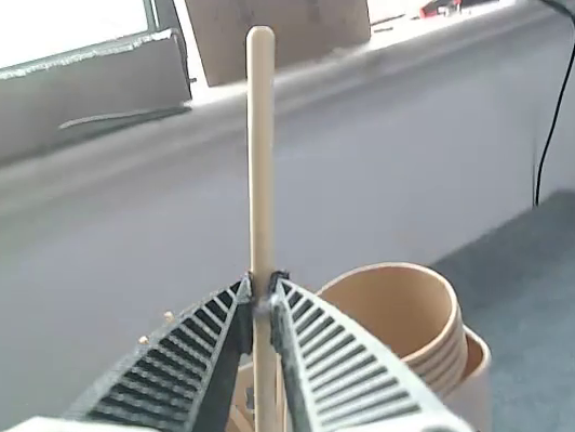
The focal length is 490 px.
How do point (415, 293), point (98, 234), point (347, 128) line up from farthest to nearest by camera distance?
point (347, 128) → point (98, 234) → point (415, 293)

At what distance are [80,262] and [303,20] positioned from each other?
0.307 m

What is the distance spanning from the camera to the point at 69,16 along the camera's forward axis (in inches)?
26.73

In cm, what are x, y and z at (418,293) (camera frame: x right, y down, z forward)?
(6.7, 4.0, 25.4)

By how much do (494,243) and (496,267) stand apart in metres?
0.060

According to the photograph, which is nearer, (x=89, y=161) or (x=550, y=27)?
(x=89, y=161)

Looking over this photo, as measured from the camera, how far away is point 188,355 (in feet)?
0.321

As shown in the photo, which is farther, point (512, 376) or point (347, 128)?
point (347, 128)

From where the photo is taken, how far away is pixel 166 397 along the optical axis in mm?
87

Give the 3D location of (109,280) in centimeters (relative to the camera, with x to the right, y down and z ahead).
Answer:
(-15.4, 5.6, 41.7)

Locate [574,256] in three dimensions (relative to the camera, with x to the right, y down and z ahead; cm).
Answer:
(32.1, 4.5, 56.1)

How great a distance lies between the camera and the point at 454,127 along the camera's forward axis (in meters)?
0.570

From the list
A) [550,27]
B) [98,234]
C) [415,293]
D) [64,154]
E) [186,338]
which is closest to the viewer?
[186,338]

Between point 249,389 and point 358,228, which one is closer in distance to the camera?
point 249,389

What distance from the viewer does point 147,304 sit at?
44.0 centimetres

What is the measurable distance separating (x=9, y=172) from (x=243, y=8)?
0.838 feet

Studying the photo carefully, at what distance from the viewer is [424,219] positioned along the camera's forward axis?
586 mm

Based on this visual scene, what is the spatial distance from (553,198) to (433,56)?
1.059ft

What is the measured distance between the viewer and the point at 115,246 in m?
0.412

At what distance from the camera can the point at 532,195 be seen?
0.672 m

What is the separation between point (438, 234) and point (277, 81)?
0.298 metres

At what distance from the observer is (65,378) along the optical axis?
418 millimetres

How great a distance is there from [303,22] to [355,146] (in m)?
0.133
